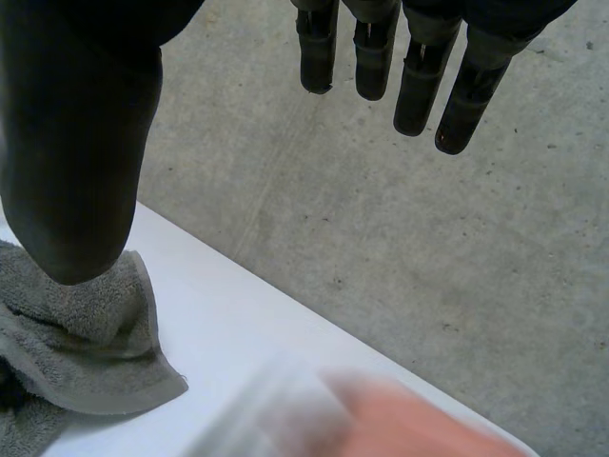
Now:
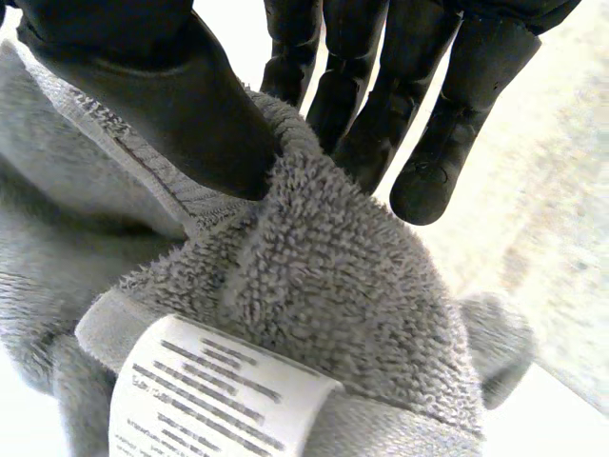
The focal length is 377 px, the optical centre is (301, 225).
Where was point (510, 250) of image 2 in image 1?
[261, 211]
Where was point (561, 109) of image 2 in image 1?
[282, 98]
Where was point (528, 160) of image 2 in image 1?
[265, 139]
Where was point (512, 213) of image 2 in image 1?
[259, 182]
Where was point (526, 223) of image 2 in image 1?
[269, 189]
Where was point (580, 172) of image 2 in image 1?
[298, 147]
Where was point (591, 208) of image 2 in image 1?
[306, 174]
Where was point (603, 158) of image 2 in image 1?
[310, 136]
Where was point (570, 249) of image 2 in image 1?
[297, 206]
